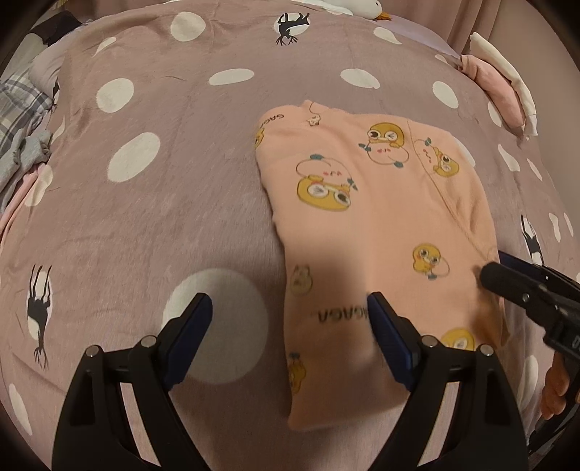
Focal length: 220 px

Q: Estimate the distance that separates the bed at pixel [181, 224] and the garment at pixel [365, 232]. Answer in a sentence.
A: I'd say 12.4 centimeters.
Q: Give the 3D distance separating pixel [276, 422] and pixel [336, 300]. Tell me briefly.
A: Approximately 8.1 centimeters.
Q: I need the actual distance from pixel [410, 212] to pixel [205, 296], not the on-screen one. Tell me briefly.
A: About 13.9 centimeters.
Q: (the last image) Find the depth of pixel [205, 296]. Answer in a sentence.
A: The camera is 10.4 centimeters from pixel [205, 296].
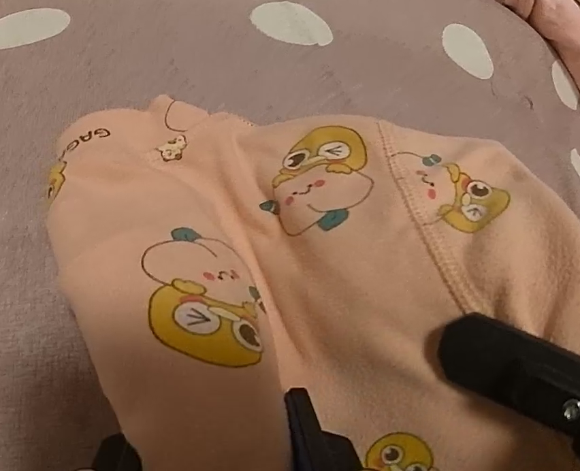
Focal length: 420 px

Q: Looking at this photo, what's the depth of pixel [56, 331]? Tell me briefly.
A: Looks like 12.2 centimeters.
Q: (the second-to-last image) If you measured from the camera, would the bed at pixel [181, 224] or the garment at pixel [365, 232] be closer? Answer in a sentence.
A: The garment sits closer.
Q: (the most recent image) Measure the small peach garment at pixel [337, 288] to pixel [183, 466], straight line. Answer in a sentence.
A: That's roughly 6.5 centimeters.
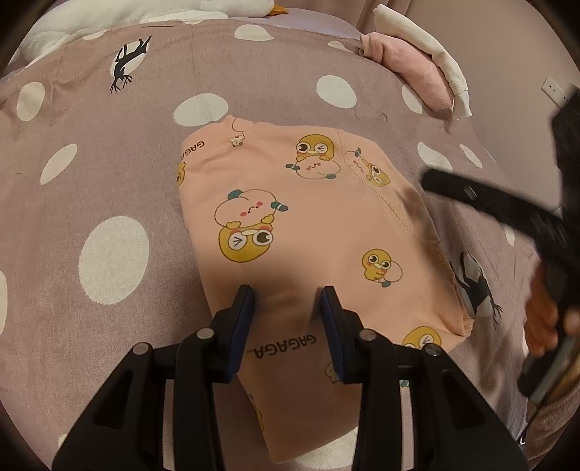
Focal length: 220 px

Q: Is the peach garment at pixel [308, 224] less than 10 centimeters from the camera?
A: no
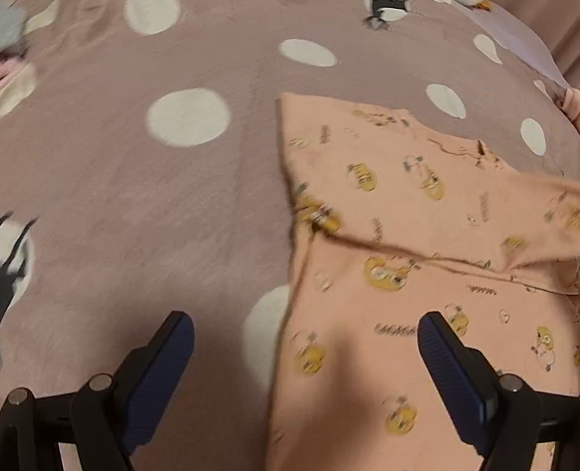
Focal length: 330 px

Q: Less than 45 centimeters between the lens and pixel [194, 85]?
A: yes
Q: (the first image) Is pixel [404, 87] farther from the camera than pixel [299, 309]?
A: yes
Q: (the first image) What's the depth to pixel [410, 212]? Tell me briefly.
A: 13.9 centimeters from the camera.
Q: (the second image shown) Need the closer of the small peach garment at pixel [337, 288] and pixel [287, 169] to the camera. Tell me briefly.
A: Looks like the small peach garment at pixel [337, 288].
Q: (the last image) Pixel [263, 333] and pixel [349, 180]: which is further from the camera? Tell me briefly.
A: Pixel [349, 180], by depth.
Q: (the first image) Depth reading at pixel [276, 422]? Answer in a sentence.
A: I'd say 9.3 centimeters.
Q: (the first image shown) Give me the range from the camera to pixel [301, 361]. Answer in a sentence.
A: It's 9.5 centimeters away.
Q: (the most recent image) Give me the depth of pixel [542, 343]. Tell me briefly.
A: Somewhere near 22.5 centimeters.
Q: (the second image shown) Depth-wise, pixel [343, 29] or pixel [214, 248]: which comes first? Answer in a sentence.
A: The nearer one is pixel [214, 248].
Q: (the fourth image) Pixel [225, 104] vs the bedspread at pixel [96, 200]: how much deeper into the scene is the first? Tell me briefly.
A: 7.7 centimeters behind.
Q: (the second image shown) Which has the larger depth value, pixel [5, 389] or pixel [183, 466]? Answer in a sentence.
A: Pixel [5, 389] is further away.
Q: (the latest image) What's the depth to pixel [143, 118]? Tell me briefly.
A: Estimated at 23.1 centimeters.
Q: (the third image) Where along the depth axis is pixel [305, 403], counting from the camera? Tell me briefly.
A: 8.9 centimeters from the camera.
